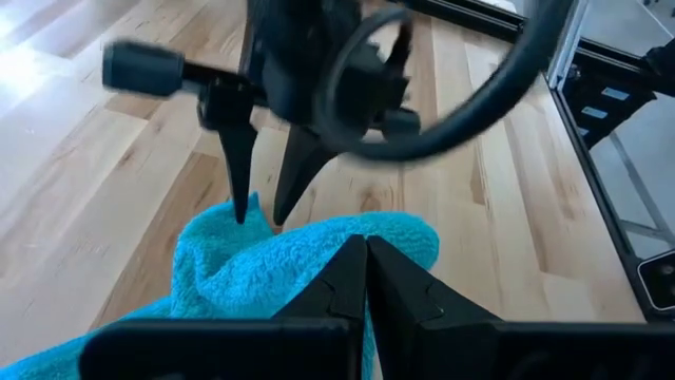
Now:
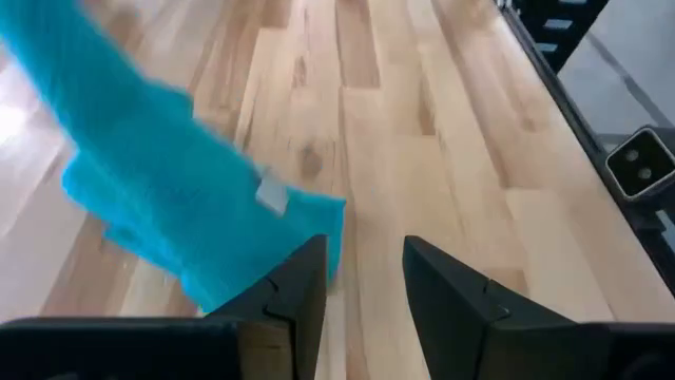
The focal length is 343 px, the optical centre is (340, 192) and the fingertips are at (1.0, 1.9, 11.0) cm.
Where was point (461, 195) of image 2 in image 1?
[502, 270]
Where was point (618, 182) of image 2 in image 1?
[648, 292]
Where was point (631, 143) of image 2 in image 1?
[664, 258]
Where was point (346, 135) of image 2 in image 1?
[404, 186]
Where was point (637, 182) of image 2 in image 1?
[668, 298]
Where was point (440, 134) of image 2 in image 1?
[489, 206]
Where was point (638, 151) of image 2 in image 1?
[671, 267]
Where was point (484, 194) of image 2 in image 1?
[525, 274]
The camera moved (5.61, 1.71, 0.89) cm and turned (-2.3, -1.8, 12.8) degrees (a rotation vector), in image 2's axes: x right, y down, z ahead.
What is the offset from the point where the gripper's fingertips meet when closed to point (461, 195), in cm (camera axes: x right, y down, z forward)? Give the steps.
In image 1: (502, 270)
Lens distortion: small
With the camera's turn undone = (502, 270) rotated by (2.3, 1.8, -12.8) degrees = (526, 218)
Disparity in x = 526 - 461 = 65 px
Pixels from centre = 526 - 340 = 186 px
Depth = (focal length * move right - pixels from centre * move ahead) / disparity = (343 * 5.61 - 186 * 0.89) / 65 = (1924.23 - 165.54) / 65 = 1758.69 / 65 = 27.1 cm
Right of the camera = (x - centre x) * depth / focal length = (461 - 340) * 27.1 / 343 = 9.6 cm
Down from the camera = (y - centre y) * depth / focal length = (195 - 192) * 27.1 / 343 = 0.2 cm
From the fingertips = (right, down, depth) - fingertips = (9.6, 0.2, 27.1) - (1.0, 1.9, 11.0) = (8.6, -1.7, 16.1) cm
Would the fingertips close on that exact spot? no
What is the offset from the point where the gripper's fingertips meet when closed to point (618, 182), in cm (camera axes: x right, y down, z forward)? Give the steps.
In image 1: (648, 292)
Lens distortion: small
With the camera's turn undone = (648, 292) rotated by (2.3, 1.8, -12.8) degrees = (679, 207)
Disparity in x = 679 - 618 = 61 px
Pixels from centre = 679 - 340 = 339 px
Depth = (focal length * move right - pixels from centre * move ahead) / disparity = (343 * 5.61 - 339 * 0.89) / 61 = (1924.23 - 301.71) / 61 = 1622.52 / 61 = 26.6 cm
Right of the camera: about 21.9 cm
Down from the camera: about -0.8 cm
From the fingertips = (right, down, depth) - fingertips = (21.9, -0.8, 26.6) - (1.0, 1.9, 11.0) = (20.9, -2.7, 15.6) cm
Would the fingertips close on that exact spot? no
